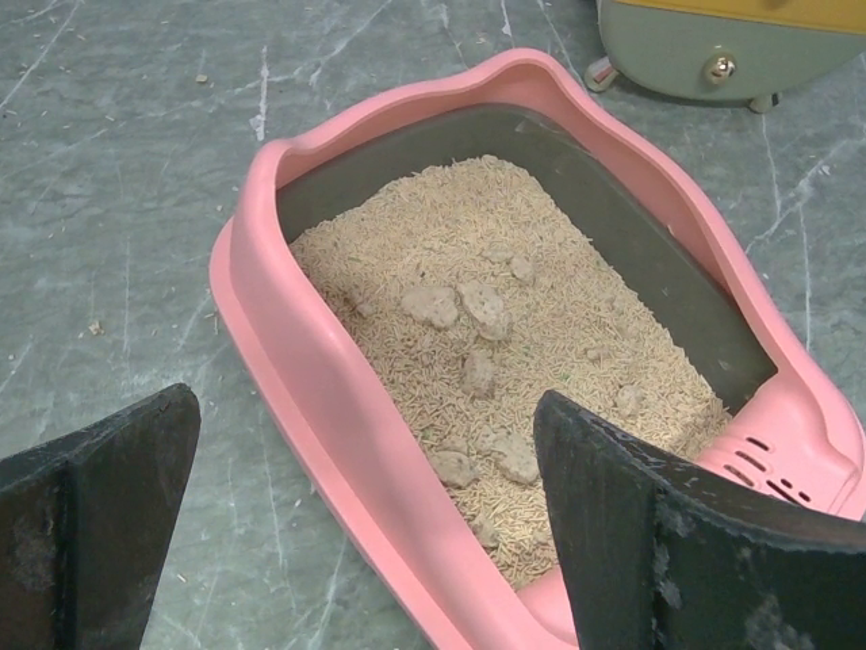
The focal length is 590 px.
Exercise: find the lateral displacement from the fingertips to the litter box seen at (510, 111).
The arm's lateral step to align the jaws with the litter box seen at (510, 111) is 8.9 centimeters right.
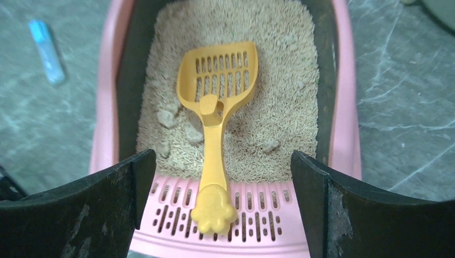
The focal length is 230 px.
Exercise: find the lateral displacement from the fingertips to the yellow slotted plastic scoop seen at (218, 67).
The arm's lateral step to align the jaws with the yellow slotted plastic scoop seen at (218, 67) is 1.3 centimeters left.
